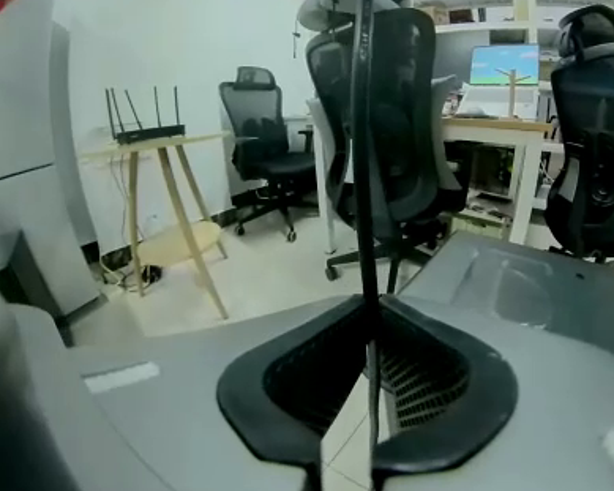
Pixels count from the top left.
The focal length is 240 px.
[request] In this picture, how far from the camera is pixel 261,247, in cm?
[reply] 155.1cm
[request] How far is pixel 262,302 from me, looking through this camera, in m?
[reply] 1.133m
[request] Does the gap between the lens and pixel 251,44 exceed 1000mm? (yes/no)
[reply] yes
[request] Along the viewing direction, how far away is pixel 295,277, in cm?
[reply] 126.1cm
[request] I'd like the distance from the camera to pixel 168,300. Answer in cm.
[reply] 116.3cm
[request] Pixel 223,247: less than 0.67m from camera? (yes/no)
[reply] no
